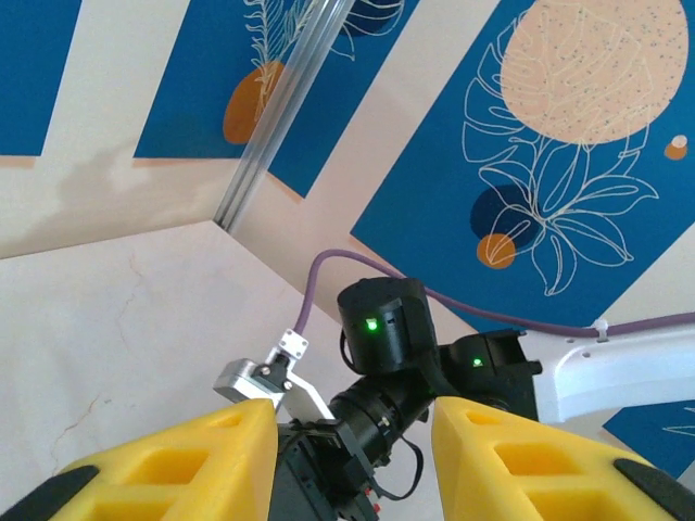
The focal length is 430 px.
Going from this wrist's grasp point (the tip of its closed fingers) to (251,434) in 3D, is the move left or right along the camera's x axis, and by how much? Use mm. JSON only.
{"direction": "left", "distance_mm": 19}

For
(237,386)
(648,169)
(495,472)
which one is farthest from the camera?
(648,169)

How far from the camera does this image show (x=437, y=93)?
2.305ft

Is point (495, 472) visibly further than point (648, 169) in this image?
No

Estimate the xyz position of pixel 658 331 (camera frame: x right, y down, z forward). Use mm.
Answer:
(235, 54, 320)

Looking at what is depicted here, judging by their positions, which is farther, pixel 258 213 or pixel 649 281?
pixel 258 213

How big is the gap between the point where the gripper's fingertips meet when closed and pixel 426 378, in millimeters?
245

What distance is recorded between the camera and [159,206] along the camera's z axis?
0.70 m

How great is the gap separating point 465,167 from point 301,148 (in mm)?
308

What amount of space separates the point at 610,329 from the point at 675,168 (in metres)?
0.41

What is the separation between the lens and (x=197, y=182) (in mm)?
751

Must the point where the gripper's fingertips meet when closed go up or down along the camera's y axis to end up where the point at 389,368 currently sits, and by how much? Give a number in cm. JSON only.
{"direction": "down", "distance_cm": 4.8}

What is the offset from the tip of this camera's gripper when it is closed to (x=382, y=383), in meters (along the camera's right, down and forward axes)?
(0.026, 0.065, 0.250)

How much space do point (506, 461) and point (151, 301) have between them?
57.8cm

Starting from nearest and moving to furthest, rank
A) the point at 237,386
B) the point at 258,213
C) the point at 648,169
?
the point at 237,386, the point at 648,169, the point at 258,213

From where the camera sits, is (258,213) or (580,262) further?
(258,213)

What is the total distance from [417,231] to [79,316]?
20.63 inches

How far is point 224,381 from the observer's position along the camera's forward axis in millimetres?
303

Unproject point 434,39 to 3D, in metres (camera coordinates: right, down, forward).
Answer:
(0.140, -0.357, 0.687)

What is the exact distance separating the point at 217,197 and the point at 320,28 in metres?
0.36

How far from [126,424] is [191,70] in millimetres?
453

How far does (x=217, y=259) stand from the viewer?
0.73 meters

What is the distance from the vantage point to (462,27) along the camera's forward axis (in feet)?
2.19

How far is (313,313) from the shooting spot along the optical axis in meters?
0.76

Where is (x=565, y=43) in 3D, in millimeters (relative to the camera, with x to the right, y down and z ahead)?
(320, -318, 623)

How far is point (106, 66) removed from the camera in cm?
47.5

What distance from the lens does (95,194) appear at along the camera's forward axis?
1.879 feet
